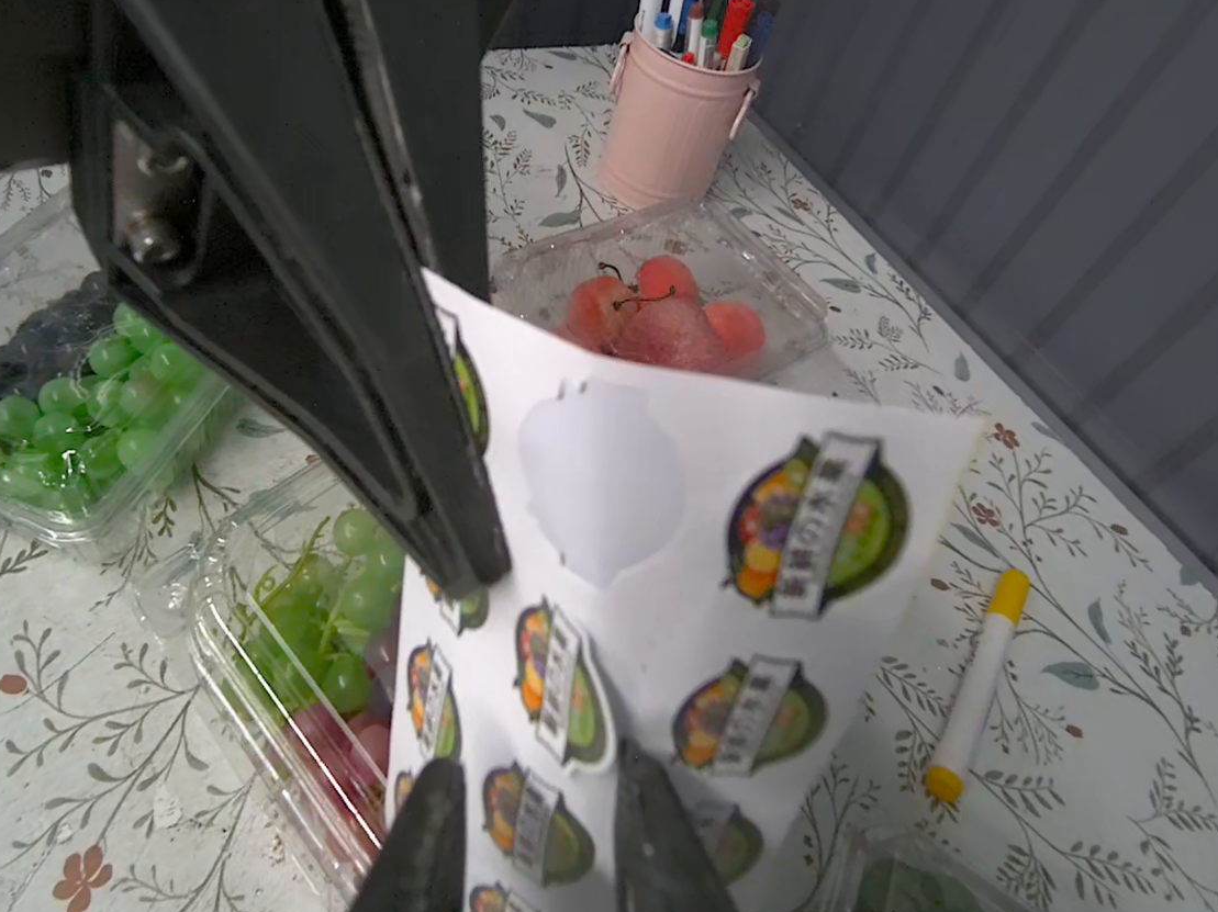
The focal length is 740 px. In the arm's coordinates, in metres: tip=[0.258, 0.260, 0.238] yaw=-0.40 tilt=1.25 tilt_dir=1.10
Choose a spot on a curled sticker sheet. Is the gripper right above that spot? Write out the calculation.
Curled sticker sheet: pixel (726, 515)
Where the gripper would land: (553, 803)
Offset right in the picture ≈ 0.008 m
Offset up in the picture ≈ 0.014 m
Picture right, in the arm's axes = (cos(yaw), sin(yaw)) = (cos(-0.40), sin(-0.40)) = (0.921, -0.389)
Picture up, in the arm's axes = (-sin(yaw), cos(yaw)) = (0.389, 0.921)
Move = offset right × picture right + offset up × picture up = 0.008 × (0.921, -0.389) + 0.014 × (0.389, 0.921) = (0.013, 0.010) m
Goal = tip + move = (0.258, 0.260) + (0.013, 0.010) = (0.271, 0.270) m
Length of the move = √(0.013² + 0.010²) = 0.016 m
Lined up (within 0.02 m)? 0.016 < 0.02, so yes
